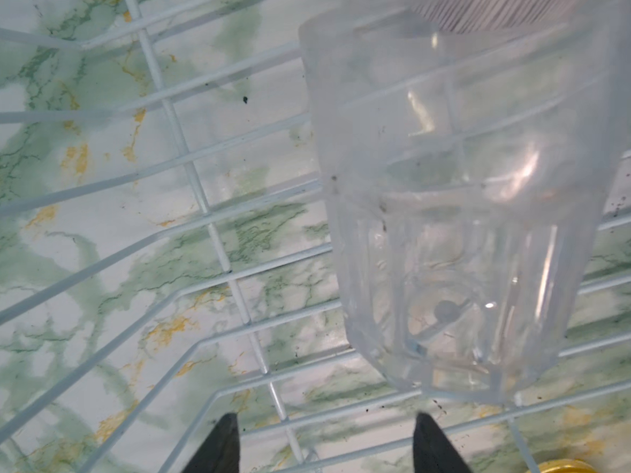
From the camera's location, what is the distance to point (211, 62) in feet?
0.536

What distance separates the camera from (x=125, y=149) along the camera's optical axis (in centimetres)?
17.5

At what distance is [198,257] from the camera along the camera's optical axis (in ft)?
0.614

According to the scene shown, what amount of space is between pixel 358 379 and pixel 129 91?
17.9 centimetres

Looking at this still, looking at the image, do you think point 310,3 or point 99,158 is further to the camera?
point 99,158

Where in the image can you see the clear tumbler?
[461, 207]

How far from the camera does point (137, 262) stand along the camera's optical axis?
190 mm

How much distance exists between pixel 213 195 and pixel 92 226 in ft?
0.215

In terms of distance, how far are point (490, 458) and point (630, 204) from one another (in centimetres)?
14.9

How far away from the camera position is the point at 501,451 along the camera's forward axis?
0.207m

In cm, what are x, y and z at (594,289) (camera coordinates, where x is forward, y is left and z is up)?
(18.1, -14.2, -2.5)

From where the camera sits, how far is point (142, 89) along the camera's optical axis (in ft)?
0.551

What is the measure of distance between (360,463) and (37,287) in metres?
0.202

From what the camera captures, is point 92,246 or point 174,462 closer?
point 92,246

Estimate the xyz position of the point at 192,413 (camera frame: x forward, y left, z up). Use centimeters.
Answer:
(21.1, 7.0, -9.4)

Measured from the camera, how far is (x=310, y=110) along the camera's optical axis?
166 millimetres

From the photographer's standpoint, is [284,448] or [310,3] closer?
[310,3]

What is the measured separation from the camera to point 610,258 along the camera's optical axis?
176mm
